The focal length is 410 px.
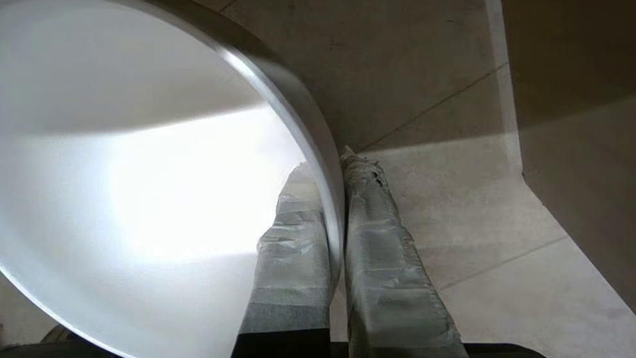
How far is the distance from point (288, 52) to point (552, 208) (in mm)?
469

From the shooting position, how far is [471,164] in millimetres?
730

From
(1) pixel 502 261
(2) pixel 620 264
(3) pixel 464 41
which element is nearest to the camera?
(2) pixel 620 264

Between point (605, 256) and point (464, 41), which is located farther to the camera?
point (464, 41)

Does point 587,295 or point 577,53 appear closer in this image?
point 577,53

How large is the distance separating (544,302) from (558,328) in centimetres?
7.2

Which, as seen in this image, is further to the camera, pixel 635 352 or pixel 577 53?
pixel 635 352

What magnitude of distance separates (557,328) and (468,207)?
1.089 ft

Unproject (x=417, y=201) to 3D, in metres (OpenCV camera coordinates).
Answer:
(0.185, 0.043, 0.775)

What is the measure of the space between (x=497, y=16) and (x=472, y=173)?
10.08 inches

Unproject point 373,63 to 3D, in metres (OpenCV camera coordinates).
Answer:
(0.091, -0.190, 0.688)

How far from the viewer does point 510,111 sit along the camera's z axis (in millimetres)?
675

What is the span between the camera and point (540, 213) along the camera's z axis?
744 millimetres

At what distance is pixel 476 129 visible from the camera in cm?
70.2

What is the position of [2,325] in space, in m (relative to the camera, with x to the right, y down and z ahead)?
(-0.885, 0.412, 1.093)

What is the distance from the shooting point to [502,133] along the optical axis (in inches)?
27.42

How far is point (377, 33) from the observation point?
66.9cm

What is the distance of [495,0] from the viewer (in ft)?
2.02

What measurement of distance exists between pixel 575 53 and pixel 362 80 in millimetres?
353

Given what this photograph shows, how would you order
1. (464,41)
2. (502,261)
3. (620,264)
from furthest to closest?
(502,261)
(464,41)
(620,264)

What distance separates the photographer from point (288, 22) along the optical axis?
69.0 cm

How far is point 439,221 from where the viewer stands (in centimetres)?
78.3

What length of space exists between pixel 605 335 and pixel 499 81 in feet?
1.87
